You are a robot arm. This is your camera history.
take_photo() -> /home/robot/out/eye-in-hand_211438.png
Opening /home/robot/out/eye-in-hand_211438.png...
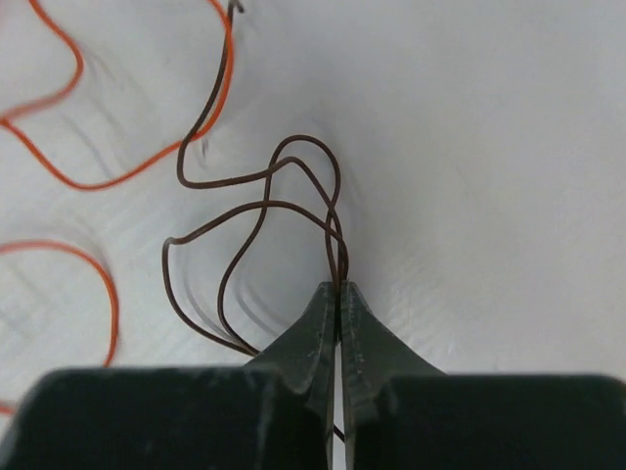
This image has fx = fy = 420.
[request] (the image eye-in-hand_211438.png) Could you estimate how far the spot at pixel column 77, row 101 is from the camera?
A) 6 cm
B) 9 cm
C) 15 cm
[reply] C)
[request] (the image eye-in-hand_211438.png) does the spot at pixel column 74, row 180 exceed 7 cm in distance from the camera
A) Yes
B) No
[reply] A)
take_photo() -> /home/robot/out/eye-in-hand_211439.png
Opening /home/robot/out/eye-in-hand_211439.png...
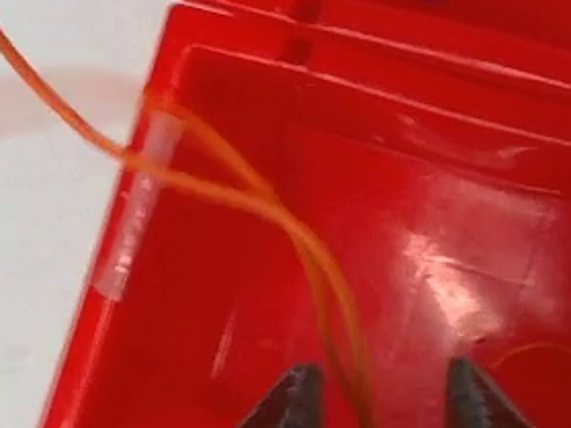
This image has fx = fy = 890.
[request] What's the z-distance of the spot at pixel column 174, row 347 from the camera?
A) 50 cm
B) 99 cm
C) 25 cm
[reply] C)
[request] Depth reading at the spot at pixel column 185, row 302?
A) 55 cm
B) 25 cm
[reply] B)
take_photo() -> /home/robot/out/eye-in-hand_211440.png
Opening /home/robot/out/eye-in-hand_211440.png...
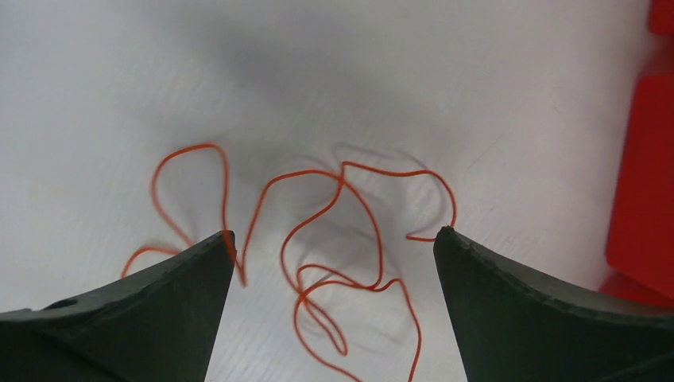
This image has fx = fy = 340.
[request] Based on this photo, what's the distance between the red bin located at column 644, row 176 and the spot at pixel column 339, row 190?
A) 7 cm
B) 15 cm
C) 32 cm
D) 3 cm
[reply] B)
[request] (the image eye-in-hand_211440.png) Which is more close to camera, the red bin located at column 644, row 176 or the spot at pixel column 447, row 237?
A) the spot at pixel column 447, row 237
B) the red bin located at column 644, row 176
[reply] A)
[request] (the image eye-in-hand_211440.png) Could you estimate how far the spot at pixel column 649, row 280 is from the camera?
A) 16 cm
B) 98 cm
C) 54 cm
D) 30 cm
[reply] A)
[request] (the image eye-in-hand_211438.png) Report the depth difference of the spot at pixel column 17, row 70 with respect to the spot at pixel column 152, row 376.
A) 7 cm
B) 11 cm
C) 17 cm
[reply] B)
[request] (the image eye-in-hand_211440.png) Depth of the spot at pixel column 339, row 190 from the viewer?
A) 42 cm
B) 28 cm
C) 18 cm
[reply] C)
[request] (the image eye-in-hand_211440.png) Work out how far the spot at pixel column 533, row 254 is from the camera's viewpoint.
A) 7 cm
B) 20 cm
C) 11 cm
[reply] B)
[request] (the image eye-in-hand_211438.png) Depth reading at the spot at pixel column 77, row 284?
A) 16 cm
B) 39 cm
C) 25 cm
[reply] A)
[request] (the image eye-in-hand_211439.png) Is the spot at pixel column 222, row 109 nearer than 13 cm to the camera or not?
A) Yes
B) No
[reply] B)
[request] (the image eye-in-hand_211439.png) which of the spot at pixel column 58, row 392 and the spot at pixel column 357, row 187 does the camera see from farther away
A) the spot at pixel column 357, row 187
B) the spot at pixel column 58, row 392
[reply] A)
